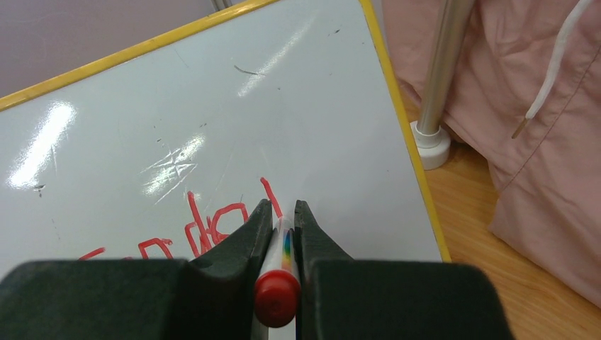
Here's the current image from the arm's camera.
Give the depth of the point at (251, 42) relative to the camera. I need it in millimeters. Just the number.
167
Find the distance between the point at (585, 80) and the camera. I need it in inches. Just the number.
6.9
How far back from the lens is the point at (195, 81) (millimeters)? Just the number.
168
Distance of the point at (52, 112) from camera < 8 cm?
no
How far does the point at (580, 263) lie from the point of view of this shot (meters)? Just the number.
0.221
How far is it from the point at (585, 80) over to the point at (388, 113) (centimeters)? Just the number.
11.5
